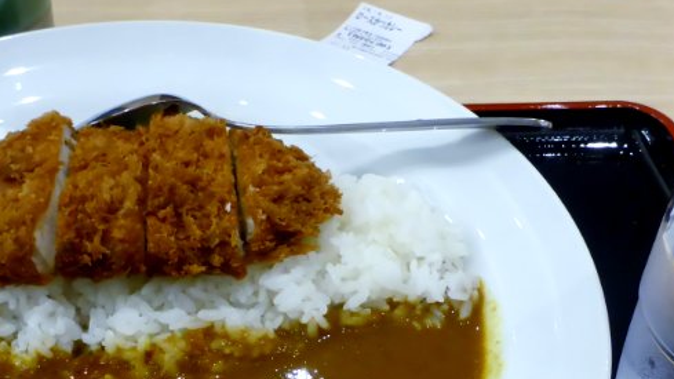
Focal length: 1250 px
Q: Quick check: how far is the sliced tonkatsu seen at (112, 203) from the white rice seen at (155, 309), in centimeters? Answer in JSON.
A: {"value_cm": 4}
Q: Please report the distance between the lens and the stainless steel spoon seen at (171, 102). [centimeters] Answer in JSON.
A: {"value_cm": 43}
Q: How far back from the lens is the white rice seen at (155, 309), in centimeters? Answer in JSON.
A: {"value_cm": 39}
